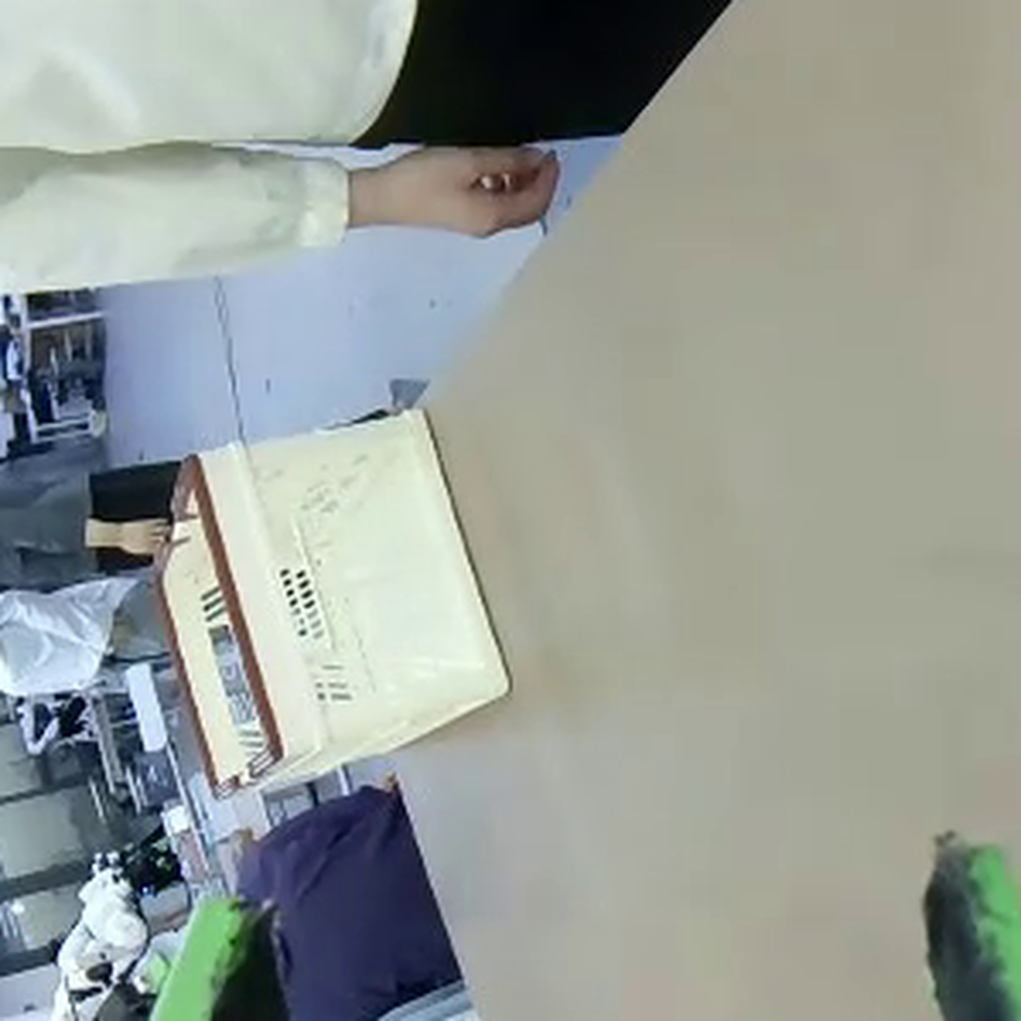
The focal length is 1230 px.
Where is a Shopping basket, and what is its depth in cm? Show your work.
Location: (332, 599)
Edge pixels: (272, 442), (369, 752)
Size in the image = √((369 - 272)² + (752 - 442)²) = 325 px
Actual size ≈ 26.2 cm
Depth = focal length × actual size / size in the image = 1230 × 26.2 / 325 = 99.2 cm
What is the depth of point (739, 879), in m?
0.76
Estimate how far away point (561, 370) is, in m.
0.81
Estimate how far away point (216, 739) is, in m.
1.24
